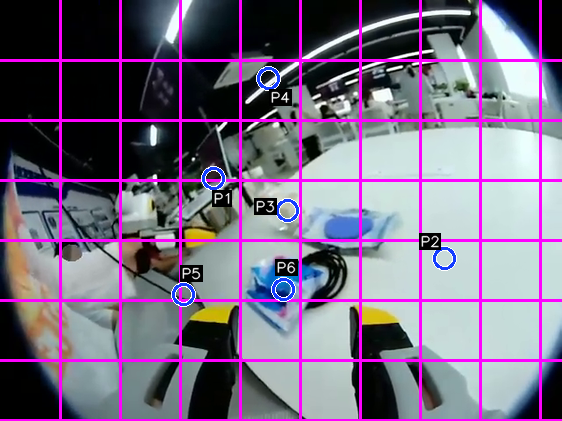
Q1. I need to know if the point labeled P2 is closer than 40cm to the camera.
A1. yep

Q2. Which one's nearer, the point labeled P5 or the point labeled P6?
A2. the point labeled P6

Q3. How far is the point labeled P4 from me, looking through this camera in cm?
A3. 350.1cm

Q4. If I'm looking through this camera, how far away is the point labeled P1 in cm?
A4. 82.5cm

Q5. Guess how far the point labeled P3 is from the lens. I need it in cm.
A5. 41.5cm

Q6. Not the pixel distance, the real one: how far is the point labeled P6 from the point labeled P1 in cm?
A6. 73.4cm

